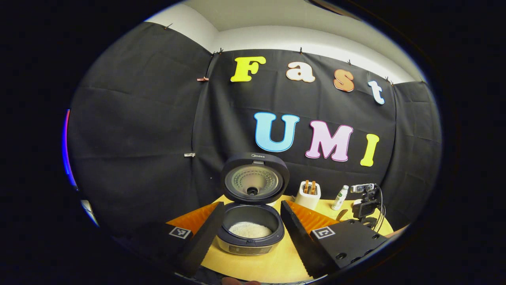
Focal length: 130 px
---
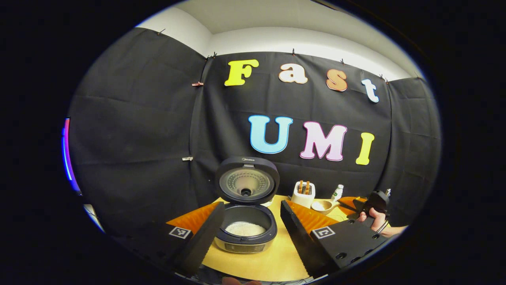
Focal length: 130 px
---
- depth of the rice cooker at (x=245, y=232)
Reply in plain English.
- The camera's distance to the rice cooker at (x=245, y=232) comes out to 0.411m.
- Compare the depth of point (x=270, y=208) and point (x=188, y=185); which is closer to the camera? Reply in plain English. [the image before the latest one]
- In the depth comparison of point (x=270, y=208) and point (x=188, y=185), the closer one is point (x=270, y=208).
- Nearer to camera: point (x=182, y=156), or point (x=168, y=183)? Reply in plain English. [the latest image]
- Of point (x=168, y=183) and point (x=182, y=156), the one nearer the lens is point (x=168, y=183).
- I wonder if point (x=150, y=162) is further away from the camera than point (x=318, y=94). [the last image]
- nope
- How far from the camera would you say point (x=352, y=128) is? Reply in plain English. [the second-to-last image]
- Point (x=352, y=128) appears at a camera distance of 0.743m.
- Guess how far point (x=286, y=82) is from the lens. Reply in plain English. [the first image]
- The depth at point (x=286, y=82) is 0.877m.
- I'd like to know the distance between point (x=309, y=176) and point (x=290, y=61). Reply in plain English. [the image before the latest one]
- Taking depth into account, point (x=309, y=176) and point (x=290, y=61) are 1.112m apart.
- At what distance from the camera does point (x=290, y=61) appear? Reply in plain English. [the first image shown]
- Seen from the camera, point (x=290, y=61) lies at a depth of 0.845m.
